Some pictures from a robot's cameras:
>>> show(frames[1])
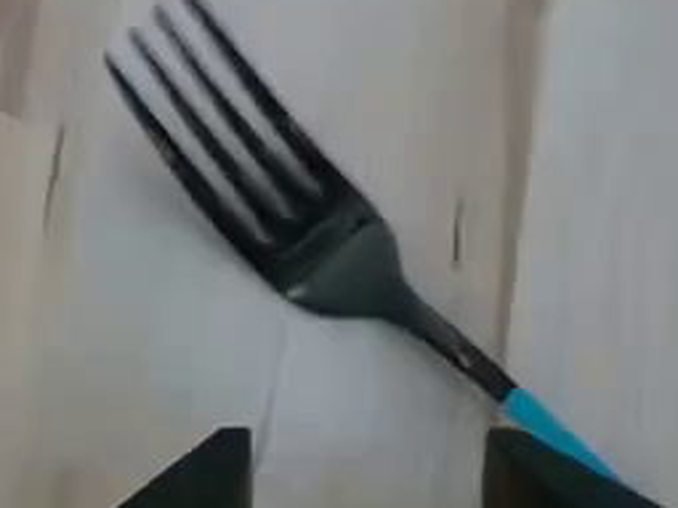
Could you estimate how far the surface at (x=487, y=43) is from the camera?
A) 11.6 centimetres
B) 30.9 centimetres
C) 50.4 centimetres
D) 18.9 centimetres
D) 18.9 centimetres

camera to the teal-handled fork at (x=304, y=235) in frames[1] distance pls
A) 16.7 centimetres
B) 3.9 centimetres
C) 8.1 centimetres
A) 16.7 centimetres

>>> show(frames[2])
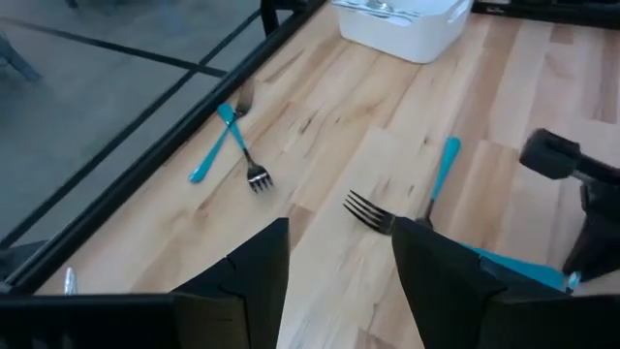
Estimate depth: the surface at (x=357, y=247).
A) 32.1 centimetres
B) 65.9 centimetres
A) 32.1 centimetres

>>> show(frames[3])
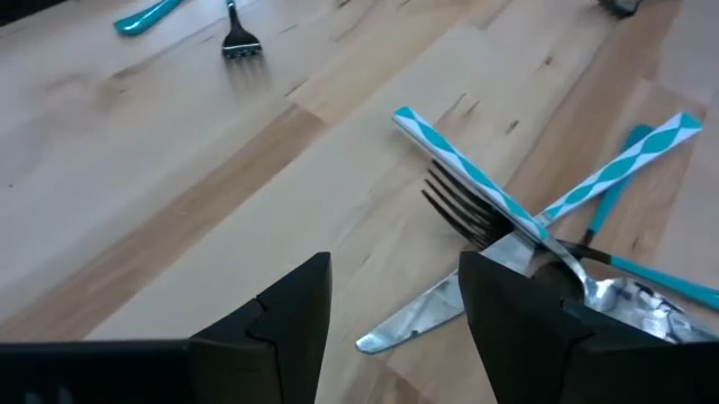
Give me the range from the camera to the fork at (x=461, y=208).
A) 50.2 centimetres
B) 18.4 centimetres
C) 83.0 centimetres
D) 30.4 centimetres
B) 18.4 centimetres

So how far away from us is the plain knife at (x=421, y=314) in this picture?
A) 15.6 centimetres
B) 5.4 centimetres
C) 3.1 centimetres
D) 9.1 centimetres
A) 15.6 centimetres

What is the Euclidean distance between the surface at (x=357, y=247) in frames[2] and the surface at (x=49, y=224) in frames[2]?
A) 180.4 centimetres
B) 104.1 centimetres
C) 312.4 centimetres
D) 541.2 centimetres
A) 180.4 centimetres

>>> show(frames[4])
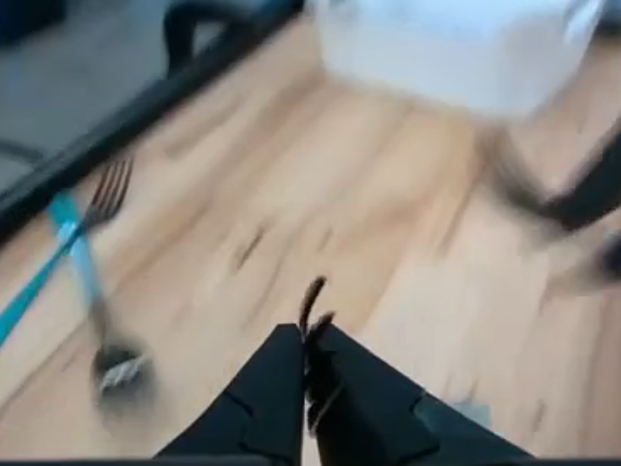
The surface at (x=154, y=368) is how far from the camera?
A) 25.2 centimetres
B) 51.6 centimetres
A) 25.2 centimetres

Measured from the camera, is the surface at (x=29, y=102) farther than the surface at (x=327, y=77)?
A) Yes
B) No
A) Yes

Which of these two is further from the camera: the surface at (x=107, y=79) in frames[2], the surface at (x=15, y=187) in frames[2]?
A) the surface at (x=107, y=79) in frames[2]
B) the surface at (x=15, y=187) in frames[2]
A) the surface at (x=107, y=79) in frames[2]

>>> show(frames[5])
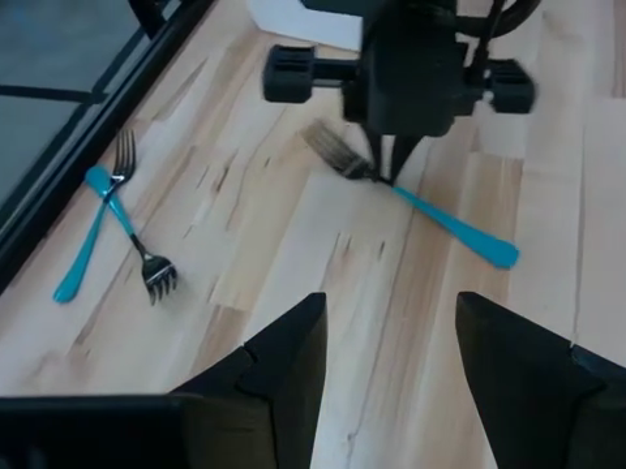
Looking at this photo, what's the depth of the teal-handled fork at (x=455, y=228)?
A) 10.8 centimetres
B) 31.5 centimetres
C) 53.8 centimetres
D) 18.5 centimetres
B) 31.5 centimetres

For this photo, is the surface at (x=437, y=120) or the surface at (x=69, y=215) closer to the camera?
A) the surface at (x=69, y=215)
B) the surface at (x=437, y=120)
B) the surface at (x=437, y=120)

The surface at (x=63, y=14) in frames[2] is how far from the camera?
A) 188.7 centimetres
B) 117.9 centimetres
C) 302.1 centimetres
C) 302.1 centimetres

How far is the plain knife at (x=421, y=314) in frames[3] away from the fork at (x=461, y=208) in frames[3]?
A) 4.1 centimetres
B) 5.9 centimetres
B) 5.9 centimetres

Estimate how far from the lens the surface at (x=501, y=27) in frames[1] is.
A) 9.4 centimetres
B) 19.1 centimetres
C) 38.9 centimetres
B) 19.1 centimetres

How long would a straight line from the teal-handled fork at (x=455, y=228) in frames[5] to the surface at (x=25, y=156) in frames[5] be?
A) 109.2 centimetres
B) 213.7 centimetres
B) 213.7 centimetres

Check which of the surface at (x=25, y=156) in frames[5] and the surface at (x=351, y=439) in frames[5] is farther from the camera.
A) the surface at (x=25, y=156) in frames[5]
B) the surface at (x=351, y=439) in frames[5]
A) the surface at (x=25, y=156) in frames[5]

